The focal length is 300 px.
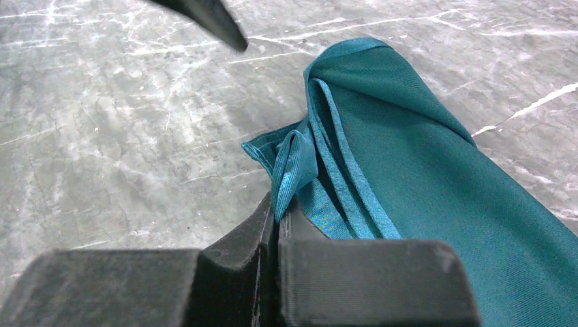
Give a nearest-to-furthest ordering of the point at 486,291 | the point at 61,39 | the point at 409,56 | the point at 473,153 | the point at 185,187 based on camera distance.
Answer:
the point at 486,291 < the point at 473,153 < the point at 185,187 < the point at 409,56 < the point at 61,39

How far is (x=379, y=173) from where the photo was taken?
16.3 cm

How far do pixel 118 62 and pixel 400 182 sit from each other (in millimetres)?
241

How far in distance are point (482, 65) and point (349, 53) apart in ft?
0.353

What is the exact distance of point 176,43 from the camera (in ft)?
0.830

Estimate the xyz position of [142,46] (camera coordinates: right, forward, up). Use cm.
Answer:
(-13.1, 25.4, 10.0)

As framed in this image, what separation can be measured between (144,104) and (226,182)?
0.097m

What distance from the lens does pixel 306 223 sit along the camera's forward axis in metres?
0.099

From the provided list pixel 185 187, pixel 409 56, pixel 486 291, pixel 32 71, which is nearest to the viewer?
pixel 486 291

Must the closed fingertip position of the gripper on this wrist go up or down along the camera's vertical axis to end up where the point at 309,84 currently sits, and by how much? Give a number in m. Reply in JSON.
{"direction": "up", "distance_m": 0.065}

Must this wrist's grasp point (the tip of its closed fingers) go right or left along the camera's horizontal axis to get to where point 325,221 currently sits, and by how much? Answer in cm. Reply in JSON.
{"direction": "right", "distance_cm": 2.2}

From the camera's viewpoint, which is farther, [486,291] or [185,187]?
[185,187]

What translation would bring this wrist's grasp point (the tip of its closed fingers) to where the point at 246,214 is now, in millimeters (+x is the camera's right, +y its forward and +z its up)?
(-21, 15, -11)

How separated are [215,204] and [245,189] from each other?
0.062 ft

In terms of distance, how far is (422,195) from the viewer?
15.4 centimetres

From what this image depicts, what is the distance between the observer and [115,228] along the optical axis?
165 mm

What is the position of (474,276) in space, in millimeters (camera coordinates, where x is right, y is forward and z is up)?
(81, 132, -52)

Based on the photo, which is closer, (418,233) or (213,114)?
(418,233)

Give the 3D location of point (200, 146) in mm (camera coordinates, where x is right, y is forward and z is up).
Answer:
(-61, 192, 10)

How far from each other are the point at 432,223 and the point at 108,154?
200 millimetres

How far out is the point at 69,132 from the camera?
0.679ft

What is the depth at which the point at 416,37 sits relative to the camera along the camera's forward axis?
0.769 feet

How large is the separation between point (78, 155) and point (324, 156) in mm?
164

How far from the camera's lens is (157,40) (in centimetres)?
25.7

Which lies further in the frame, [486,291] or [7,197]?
[7,197]

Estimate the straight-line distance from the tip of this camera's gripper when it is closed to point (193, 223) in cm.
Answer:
5.5

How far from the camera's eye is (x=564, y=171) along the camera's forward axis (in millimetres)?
165
